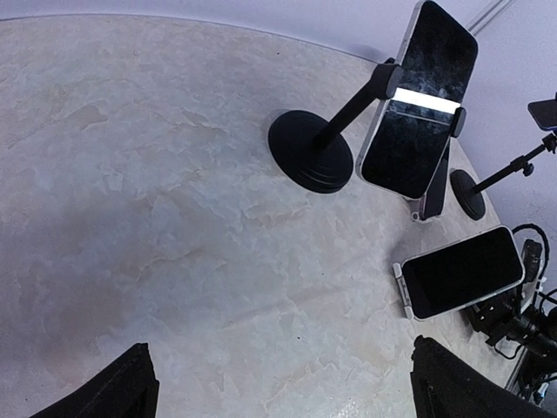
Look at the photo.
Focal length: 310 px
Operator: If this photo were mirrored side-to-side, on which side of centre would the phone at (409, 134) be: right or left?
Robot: left
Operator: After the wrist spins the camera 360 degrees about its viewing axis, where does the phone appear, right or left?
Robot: right
